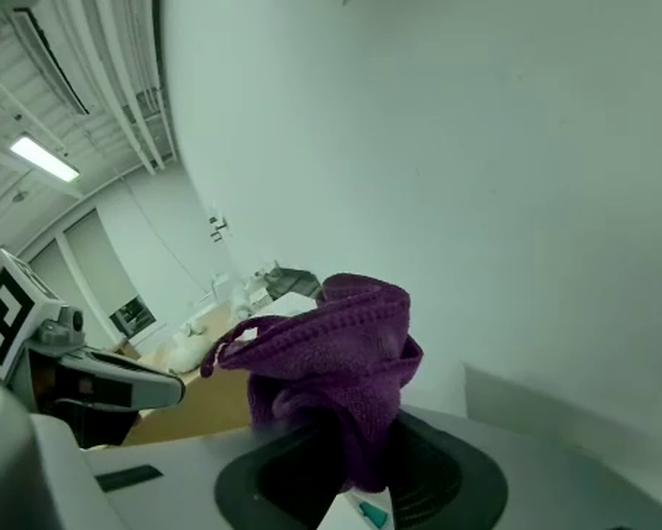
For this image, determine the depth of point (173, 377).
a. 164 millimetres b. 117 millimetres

a. 164 millimetres

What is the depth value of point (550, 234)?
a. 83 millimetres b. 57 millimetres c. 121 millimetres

c. 121 millimetres

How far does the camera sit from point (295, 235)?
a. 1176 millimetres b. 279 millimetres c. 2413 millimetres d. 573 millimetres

d. 573 millimetres

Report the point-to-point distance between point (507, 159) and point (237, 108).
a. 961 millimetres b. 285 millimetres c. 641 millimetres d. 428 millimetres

c. 641 millimetres

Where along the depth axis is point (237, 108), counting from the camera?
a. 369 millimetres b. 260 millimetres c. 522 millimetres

c. 522 millimetres

